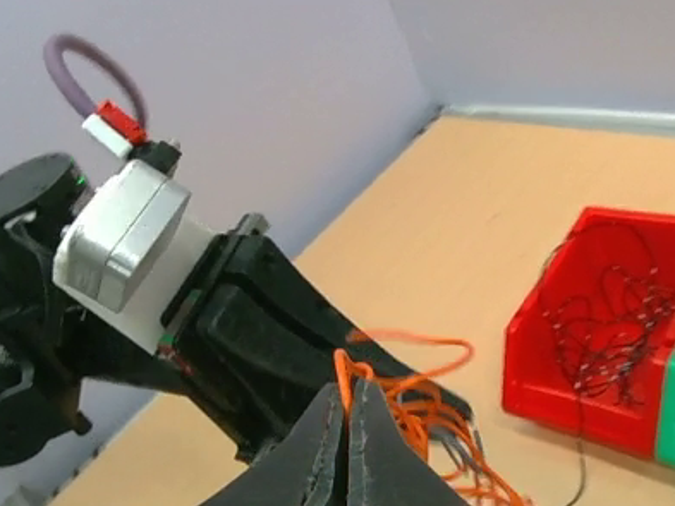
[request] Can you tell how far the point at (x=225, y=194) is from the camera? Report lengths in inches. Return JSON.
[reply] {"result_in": 33.1}
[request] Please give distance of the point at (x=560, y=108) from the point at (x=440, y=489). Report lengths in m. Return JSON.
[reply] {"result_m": 0.818}
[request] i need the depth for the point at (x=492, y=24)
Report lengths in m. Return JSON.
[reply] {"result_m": 0.826}
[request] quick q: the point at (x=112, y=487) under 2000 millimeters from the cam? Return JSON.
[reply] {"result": true}
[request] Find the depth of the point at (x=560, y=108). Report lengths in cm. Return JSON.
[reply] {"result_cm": 83.1}
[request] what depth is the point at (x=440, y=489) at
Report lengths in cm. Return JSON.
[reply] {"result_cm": 8.4}
